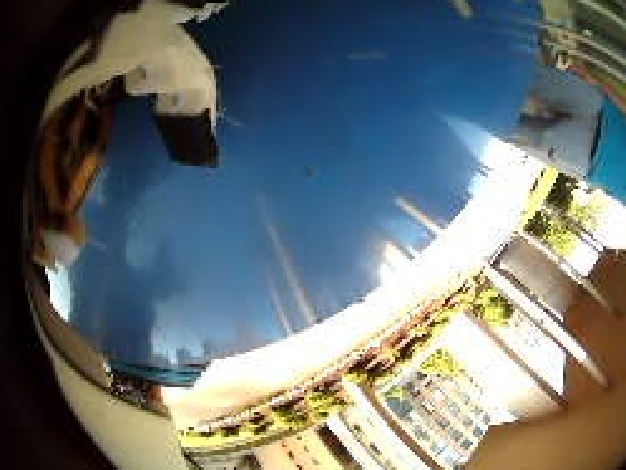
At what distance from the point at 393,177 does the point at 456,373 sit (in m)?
6.882

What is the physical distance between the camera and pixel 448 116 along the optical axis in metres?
0.145

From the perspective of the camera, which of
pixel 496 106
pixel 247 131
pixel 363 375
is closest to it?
pixel 247 131

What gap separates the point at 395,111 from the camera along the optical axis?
0.127 meters

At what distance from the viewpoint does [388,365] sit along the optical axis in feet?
12.733

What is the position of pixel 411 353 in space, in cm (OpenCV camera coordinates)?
(229.2, 307.8, 389.5)

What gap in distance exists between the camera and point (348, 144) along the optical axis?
0.135m

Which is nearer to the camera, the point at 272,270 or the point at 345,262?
the point at 272,270

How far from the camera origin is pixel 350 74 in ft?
0.326

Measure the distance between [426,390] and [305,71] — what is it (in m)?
7.130

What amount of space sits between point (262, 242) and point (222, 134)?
90 mm

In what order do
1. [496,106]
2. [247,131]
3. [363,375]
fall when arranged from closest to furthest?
[247,131] → [496,106] → [363,375]

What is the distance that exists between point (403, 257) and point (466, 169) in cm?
18.6

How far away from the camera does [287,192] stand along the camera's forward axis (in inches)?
5.64

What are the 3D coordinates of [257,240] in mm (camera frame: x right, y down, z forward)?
(-46, 4, 160)

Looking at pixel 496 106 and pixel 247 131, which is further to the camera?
pixel 496 106

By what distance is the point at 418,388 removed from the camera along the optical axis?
13.798ft

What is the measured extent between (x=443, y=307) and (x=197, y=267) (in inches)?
225.82

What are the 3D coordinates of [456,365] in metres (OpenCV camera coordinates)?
(3.994, 4.139, 3.900)

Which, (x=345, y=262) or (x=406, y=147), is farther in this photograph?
(x=345, y=262)

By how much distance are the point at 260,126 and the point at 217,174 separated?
0.131 feet

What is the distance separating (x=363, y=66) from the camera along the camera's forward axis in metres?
0.097

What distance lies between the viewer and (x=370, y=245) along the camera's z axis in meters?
0.233
